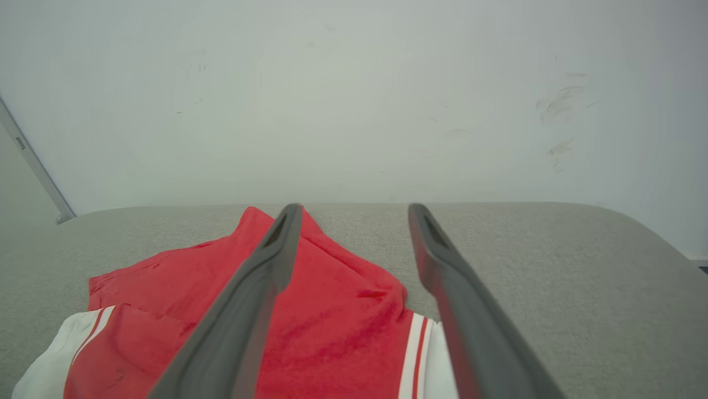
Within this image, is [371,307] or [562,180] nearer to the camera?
[371,307]

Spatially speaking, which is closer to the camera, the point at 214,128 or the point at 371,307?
the point at 371,307

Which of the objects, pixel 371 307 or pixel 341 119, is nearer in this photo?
pixel 371 307

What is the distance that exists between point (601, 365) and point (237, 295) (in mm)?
284

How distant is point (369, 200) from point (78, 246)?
22.62 inches

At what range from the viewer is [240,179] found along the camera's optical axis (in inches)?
28.40

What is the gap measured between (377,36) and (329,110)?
0.572 feet

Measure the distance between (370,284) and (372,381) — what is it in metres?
0.091

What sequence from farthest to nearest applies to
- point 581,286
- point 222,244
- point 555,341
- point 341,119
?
point 341,119
point 222,244
point 581,286
point 555,341

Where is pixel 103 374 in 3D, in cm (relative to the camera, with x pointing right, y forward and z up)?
(-20.9, 21.1, -15.0)

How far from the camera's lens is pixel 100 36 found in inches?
23.48

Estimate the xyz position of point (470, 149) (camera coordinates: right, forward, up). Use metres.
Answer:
(0.256, 0.585, 0.101)

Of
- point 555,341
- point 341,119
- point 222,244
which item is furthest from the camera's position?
point 341,119

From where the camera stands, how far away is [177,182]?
2.508 feet

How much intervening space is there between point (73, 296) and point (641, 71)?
0.967 meters

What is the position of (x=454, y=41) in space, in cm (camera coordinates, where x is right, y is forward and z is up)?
(19.0, 49.5, 28.7)

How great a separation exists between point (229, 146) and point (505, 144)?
0.647m

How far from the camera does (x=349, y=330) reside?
236 mm

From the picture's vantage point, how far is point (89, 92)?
671 mm

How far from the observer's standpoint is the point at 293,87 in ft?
1.918

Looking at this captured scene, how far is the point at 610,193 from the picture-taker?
1.893 feet

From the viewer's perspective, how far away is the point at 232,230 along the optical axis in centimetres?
43.0

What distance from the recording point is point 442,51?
50.6cm
